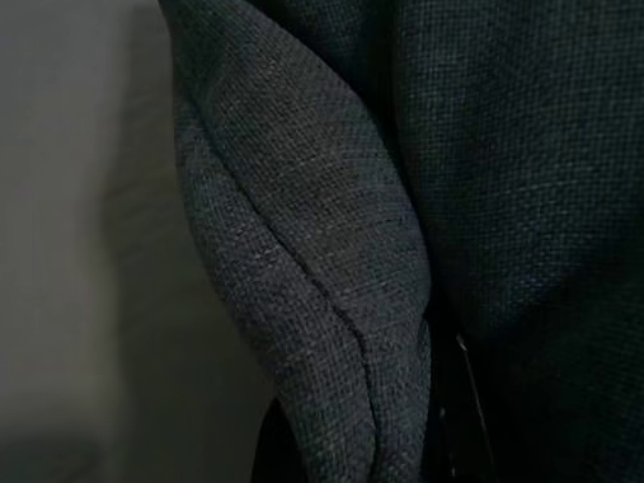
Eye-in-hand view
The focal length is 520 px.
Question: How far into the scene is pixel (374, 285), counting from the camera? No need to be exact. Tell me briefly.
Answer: Approximately 70 millimetres.

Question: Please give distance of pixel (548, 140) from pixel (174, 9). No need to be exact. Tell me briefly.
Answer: Approximately 68 millimetres.

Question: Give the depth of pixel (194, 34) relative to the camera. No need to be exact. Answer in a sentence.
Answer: I'd estimate 90 millimetres.

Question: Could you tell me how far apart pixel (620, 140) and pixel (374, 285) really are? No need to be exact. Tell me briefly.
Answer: About 37 millimetres.

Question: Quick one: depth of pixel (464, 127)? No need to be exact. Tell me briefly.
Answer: Estimated at 77 millimetres.

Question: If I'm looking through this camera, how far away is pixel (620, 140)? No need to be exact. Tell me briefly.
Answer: 67 millimetres.

